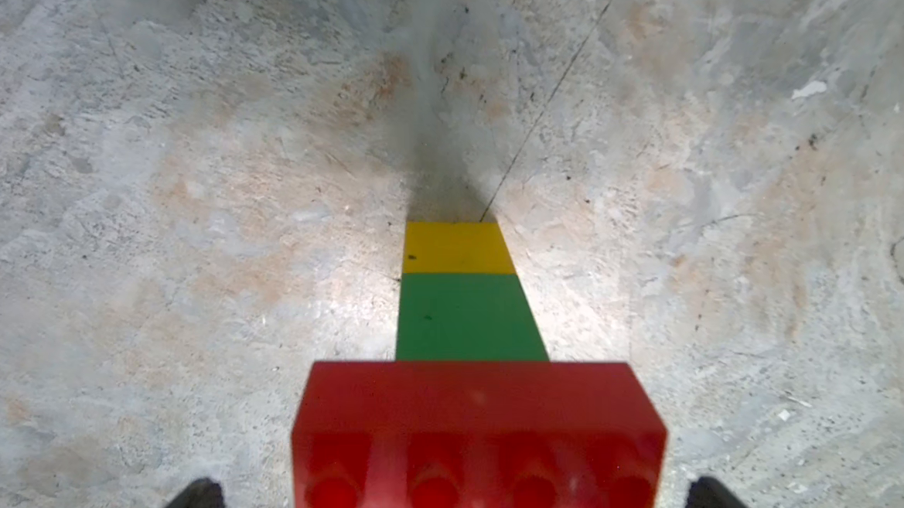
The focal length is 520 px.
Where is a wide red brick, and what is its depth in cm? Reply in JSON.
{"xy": [479, 475], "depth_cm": 8.7}
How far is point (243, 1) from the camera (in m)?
0.15
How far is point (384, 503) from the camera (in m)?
0.09
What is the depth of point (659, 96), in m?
0.17
